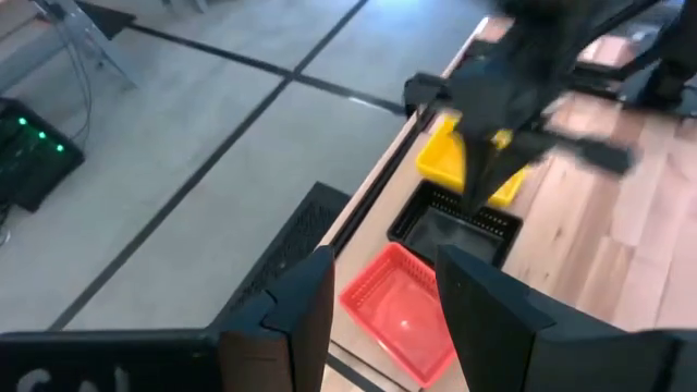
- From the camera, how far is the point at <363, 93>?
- approximately 2.185 meters
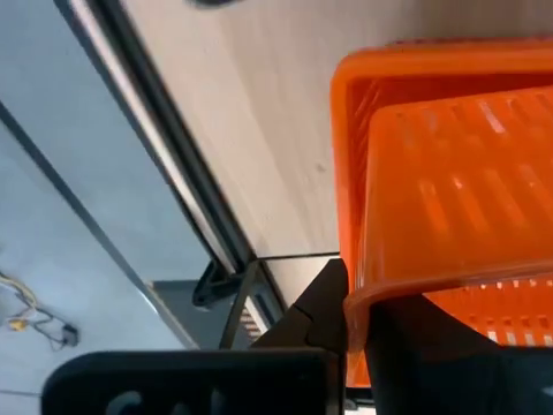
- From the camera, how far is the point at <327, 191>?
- approximately 0.214 meters
